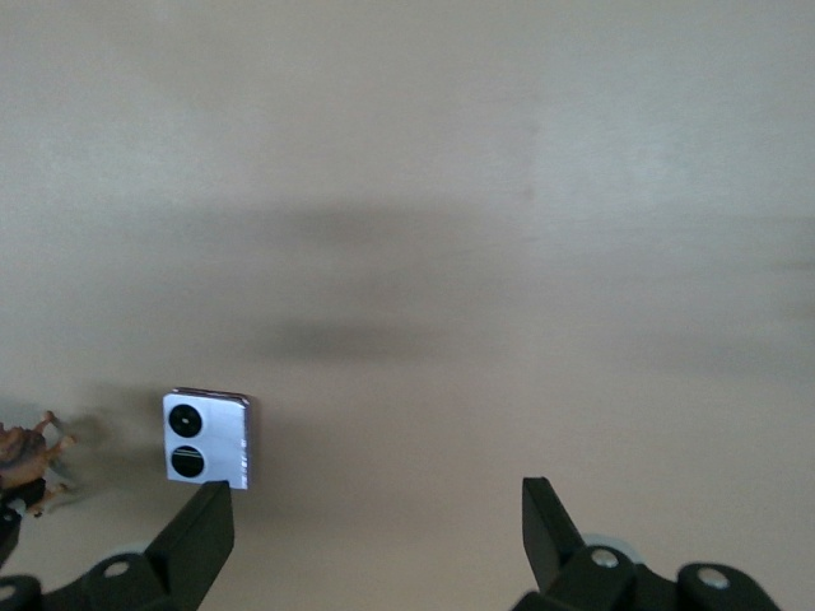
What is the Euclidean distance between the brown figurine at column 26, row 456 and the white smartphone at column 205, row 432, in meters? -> 0.161m.
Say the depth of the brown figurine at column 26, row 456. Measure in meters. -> 0.427m.
